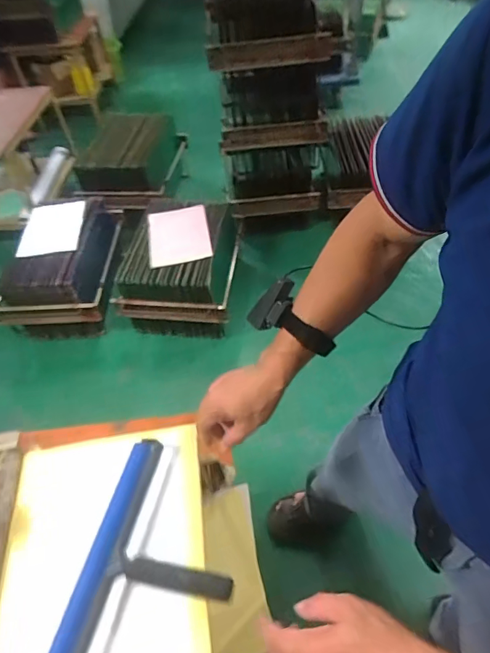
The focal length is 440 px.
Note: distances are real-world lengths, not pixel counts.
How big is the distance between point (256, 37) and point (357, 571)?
5.826ft

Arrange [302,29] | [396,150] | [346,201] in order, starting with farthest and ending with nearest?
[346,201]
[302,29]
[396,150]

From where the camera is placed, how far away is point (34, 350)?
6.068 feet

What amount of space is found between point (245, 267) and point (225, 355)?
0.369 meters

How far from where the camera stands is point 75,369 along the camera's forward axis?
1.794 meters

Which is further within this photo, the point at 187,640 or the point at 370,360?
the point at 370,360

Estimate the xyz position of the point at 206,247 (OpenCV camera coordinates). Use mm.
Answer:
(-142, -294, 1646)

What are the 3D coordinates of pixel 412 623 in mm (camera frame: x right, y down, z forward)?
(443, 782, 1194)

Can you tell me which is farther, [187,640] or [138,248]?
[138,248]

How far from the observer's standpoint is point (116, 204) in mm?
2031

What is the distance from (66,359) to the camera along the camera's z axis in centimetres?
182.0

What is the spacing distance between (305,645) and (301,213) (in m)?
1.879

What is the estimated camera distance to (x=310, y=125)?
1.792 meters

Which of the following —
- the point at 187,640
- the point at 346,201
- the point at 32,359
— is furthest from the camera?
the point at 346,201

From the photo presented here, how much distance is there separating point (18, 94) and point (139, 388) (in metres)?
1.818

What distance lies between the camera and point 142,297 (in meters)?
1.581

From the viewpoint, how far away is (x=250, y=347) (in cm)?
184.3

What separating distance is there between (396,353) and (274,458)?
0.566 metres

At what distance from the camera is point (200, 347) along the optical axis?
70.19 inches

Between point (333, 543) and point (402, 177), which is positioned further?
point (333, 543)

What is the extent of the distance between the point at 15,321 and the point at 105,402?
17.86 inches

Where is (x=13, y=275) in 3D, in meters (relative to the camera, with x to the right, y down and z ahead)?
(-0.803, -0.179, 1.568)

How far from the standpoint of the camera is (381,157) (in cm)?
36.6
